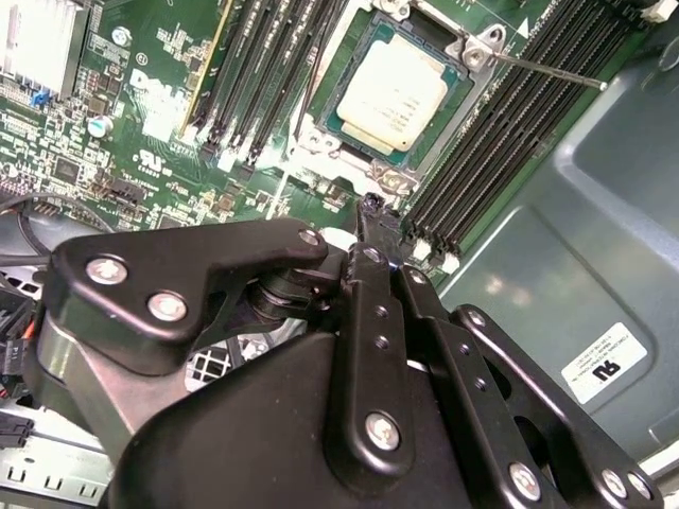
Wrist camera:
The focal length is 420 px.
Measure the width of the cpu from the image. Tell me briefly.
Measured across, the cpu comes to 1.7 in.
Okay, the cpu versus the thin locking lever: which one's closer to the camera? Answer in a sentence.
Between the thin locking lever and the cpu, the nearer to the camera turns out to be the thin locking lever.
